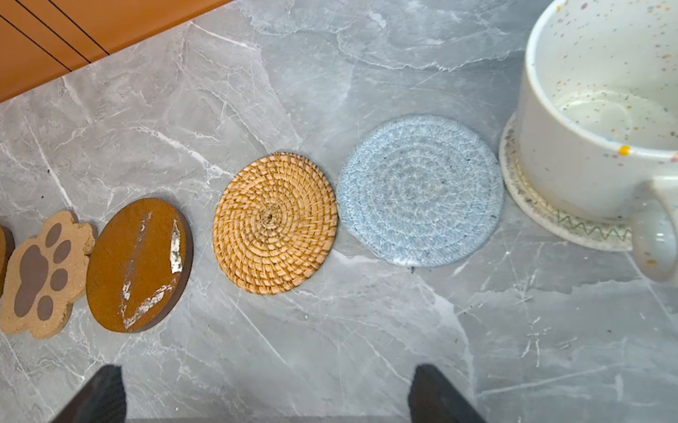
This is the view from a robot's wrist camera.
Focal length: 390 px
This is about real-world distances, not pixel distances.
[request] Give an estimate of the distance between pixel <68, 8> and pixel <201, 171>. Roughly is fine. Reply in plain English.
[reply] My estimate is 11 inches.
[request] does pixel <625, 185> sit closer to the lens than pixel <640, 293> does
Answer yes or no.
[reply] yes
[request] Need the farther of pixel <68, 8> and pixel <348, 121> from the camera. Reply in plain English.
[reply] Pixel <68, 8> is the farther one.
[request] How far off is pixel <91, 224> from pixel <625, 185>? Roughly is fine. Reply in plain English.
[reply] Approximately 16 inches.
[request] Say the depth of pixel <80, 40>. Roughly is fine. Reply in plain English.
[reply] 18 inches from the camera.
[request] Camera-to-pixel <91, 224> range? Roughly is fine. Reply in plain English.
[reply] Roughly 14 inches from the viewpoint.
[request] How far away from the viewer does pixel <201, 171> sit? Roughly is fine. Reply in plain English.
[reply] I'd estimate 14 inches.
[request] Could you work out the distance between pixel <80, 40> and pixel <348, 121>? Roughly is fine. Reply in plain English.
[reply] ~16 inches
